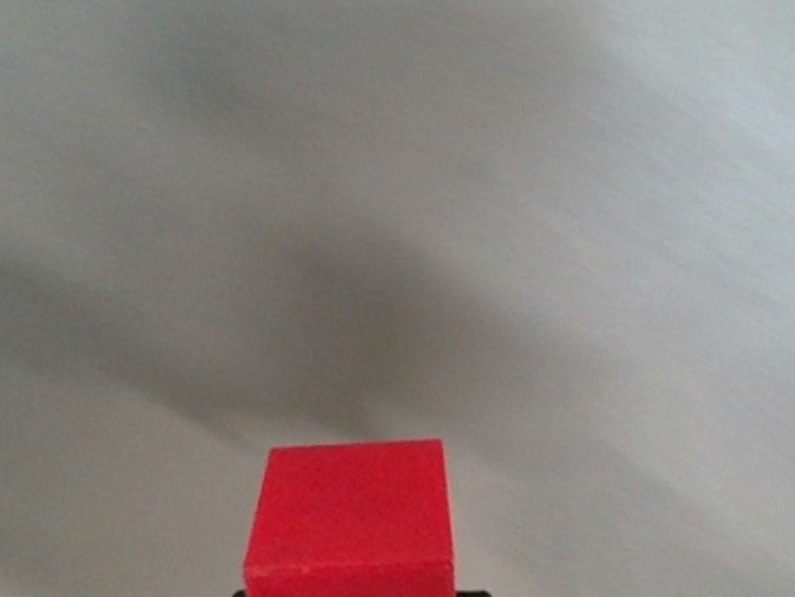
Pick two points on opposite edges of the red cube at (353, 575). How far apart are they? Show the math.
True size ≈ 3.3 cm
Edges: (246, 581), (452, 570)
Size in the image = √((452 - 246)² + (581 - 570)²) = 206 px
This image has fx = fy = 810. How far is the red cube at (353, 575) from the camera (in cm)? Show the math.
Depth = focal length × true size / size in the image = 810 × 3.3 / 206 = 13.0 cm
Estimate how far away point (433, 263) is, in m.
0.21
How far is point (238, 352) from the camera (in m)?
0.23
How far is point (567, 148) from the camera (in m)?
0.20
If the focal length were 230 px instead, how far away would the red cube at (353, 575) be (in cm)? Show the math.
Depth = focal length × true size / size in the image = 230 × 3.3 / 206 = 3.7 cm
